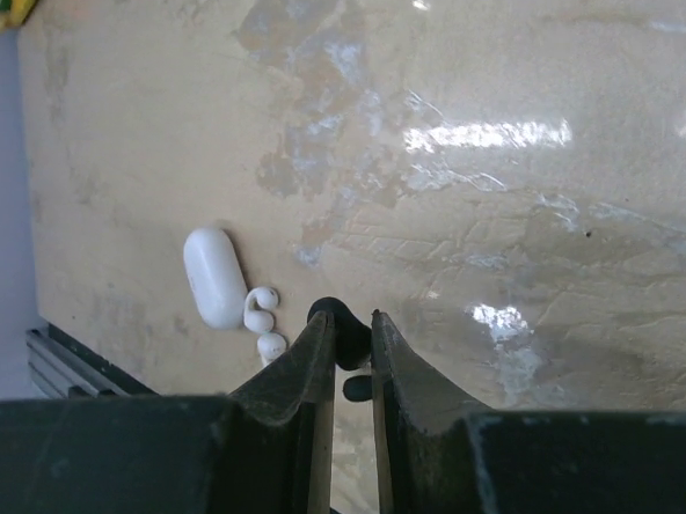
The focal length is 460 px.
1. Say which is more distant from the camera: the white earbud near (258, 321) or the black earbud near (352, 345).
The farther one is the white earbud.
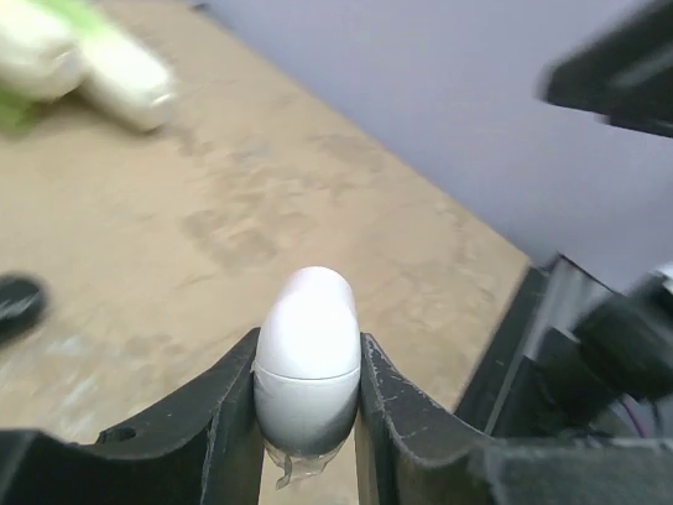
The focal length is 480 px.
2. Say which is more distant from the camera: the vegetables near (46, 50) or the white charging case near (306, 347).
The farther one is the vegetables.
